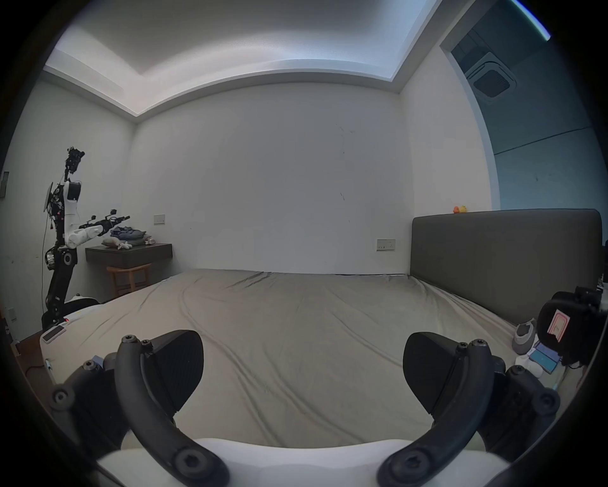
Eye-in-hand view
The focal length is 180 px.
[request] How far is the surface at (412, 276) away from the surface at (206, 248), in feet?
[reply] The distance from the surface at (412, 276) to the surface at (206, 248) is 6.0 feet.
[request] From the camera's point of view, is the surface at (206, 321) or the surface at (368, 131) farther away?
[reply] Of the pair the surface at (368, 131) and the surface at (206, 321), the one farther out is the surface at (368, 131).
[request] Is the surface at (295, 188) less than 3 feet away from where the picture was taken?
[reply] No.
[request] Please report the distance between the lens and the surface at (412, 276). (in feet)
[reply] The camera sees the surface at (412, 276) at a depth of 4.4 feet.
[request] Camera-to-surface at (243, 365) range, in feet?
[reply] From the lens, the surface at (243, 365) is about 1.4 feet away.
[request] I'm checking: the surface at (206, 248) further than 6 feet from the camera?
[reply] No.
